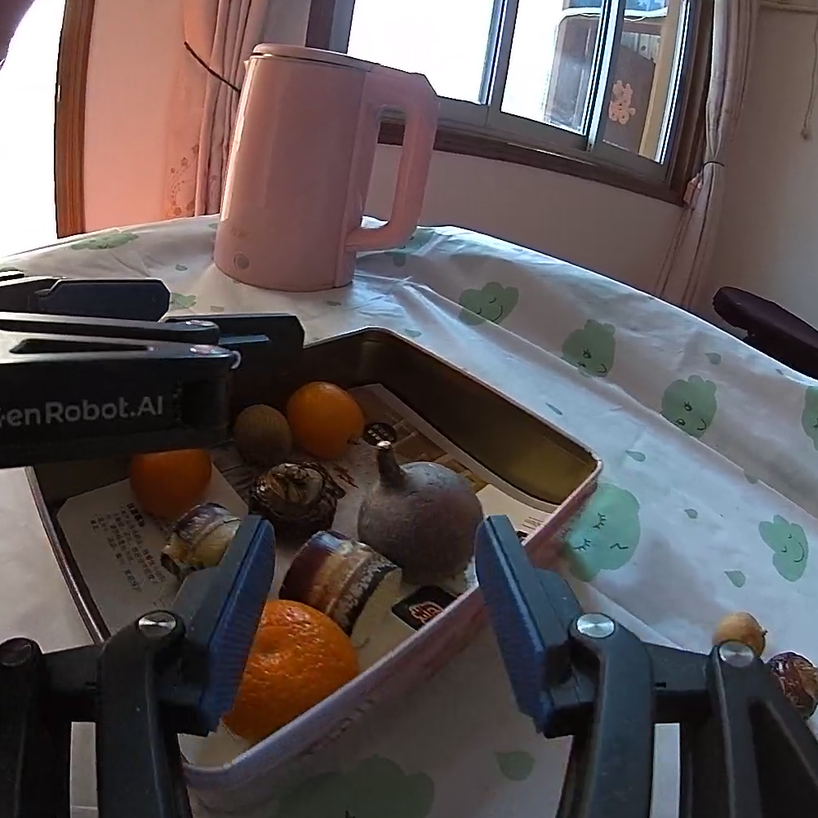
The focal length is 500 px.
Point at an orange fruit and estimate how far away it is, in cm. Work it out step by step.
Position in the image: (326, 419)
Opposite edges: (295, 391), (348, 444)
Span in pixels = sqrt((348 - 295)^2 + (444 - 391)^2) = 75 px
Actual span ≈ 3.6 cm
Distance = focal length * actual span / span in pixels = 500 * 3.6 / 75 = 24.0 cm
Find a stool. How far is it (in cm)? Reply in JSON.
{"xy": [775, 331], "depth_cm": 141.2}
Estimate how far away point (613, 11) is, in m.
1.252
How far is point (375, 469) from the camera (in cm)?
24.8
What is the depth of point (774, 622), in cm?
17.4
